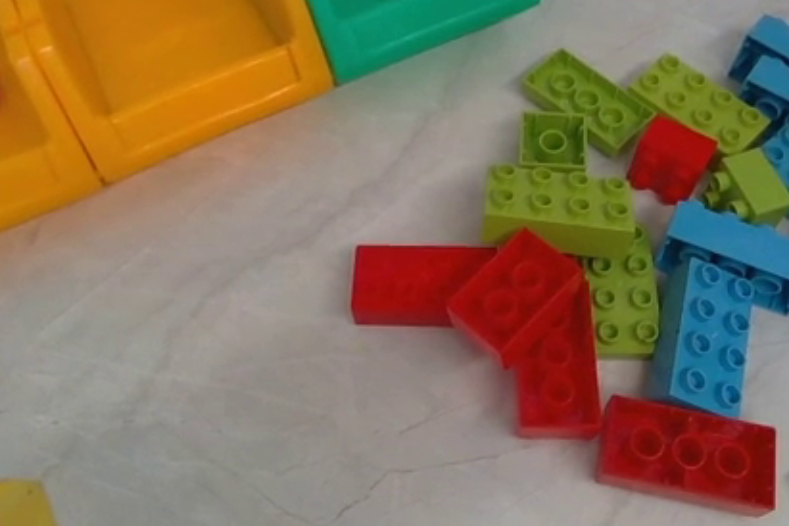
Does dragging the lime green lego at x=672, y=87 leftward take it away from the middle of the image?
no
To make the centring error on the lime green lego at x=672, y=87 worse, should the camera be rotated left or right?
left
